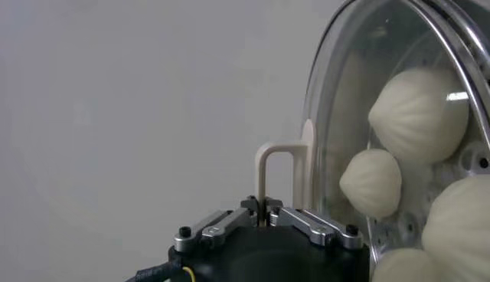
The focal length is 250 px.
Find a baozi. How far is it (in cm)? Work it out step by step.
Location: (370, 183)
Edge pixels: (348, 167), (399, 196)
Size in the image = sqrt((399 - 348)^2 + (196 - 167)^2) = 59 px
True size: about 6.0 cm
Depth = focal length * true size / size in the image = 250 * 6.0 / 59 = 25.4 cm
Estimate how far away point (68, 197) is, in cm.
54.4
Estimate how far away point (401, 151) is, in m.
0.211
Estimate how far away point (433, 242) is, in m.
0.136
